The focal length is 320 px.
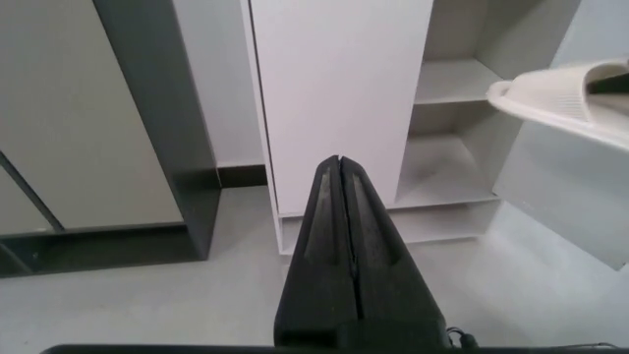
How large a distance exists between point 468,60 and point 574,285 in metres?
0.553

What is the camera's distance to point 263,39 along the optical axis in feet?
1.470

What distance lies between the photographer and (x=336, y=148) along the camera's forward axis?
57.7 cm

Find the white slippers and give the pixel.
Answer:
(560, 93)

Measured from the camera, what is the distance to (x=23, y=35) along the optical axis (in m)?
0.410

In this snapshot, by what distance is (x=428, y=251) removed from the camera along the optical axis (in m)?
0.768

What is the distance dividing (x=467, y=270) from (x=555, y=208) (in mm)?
227

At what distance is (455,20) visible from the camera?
682 mm

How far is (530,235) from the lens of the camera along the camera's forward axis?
796mm

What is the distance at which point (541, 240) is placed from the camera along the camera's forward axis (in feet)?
2.573

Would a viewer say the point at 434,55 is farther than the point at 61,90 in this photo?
Yes

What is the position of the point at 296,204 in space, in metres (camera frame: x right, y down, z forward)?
(-0.037, 0.044, 0.658)

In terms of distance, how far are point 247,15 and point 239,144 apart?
0.480 meters

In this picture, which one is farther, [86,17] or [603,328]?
[603,328]

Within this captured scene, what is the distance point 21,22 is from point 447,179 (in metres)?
0.782

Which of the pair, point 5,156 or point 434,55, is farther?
point 434,55

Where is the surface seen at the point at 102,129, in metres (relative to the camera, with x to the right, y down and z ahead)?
(-0.340, -0.086, 0.509)

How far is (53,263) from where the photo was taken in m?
0.723
